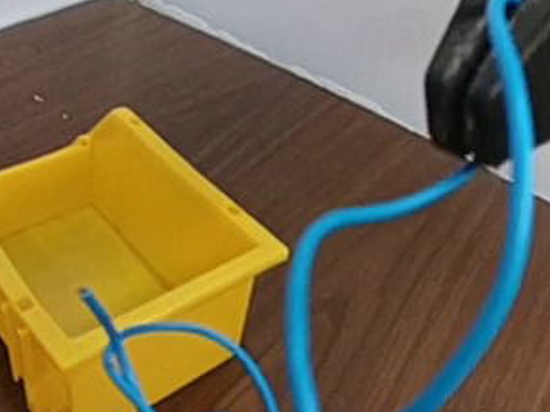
more distant of the spot at pixel (77, 203) / the spot at pixel (178, 21) = the spot at pixel (178, 21)
estimated 3D distance, the spot at pixel (77, 203) to the spot at pixel (178, 21) = 32.6 cm
the spot at pixel (54, 10) observed depth = 67.3 cm
real distance the spot at pixel (54, 10) to the spot at pixel (361, 187) = 41.9 cm
closer one (the spot at pixel (84, 67), the spot at pixel (191, 193)) = the spot at pixel (191, 193)
depth of the spot at pixel (270, 98) = 56.9 cm
estimated depth of the spot at pixel (361, 187) = 48.7 cm
